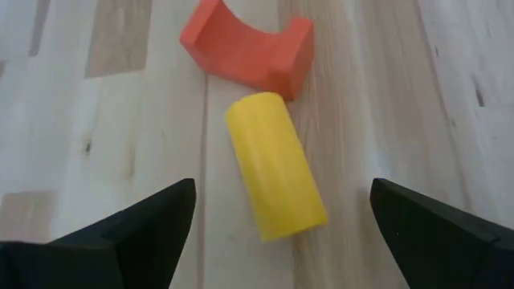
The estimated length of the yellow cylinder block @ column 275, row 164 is 6 centimetres.
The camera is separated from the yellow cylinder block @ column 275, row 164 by 10 centimetres.
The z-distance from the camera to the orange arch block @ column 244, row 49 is 13 centimetres.
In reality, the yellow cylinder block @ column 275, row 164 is 3 centimetres wide.
